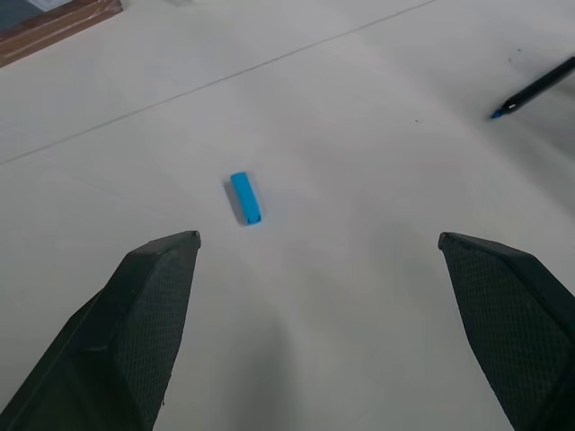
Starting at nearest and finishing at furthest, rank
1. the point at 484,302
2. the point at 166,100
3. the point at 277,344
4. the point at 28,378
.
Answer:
the point at 28,378
the point at 484,302
the point at 277,344
the point at 166,100

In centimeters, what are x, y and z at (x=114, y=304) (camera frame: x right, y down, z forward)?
(-3.0, 1.5, 6.1)

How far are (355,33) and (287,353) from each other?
0.998 feet

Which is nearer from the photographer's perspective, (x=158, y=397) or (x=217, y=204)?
(x=158, y=397)

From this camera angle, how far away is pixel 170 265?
0.257ft

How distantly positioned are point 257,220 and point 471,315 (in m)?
0.140

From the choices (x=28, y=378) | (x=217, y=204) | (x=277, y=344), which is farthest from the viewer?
(x=217, y=204)

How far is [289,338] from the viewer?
16.9 centimetres

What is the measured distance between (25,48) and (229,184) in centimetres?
25.0

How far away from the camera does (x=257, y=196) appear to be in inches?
8.88

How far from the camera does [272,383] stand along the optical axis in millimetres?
156

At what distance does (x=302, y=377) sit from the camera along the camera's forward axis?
15.9 cm

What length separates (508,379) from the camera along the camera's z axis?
0.071 metres

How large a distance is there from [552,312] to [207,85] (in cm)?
29.5

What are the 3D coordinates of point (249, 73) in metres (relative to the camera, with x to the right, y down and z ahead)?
(-0.034, -0.125, 0.308)

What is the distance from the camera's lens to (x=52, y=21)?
0.317 m

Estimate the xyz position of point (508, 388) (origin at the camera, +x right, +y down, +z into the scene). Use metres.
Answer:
(0.044, 0.035, 0.070)

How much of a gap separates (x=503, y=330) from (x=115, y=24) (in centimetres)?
42.2

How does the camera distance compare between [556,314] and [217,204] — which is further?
[217,204]

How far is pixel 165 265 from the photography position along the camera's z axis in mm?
76

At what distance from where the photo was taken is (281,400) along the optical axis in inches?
6.01

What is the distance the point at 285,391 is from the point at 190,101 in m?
0.230

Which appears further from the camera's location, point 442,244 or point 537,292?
point 442,244
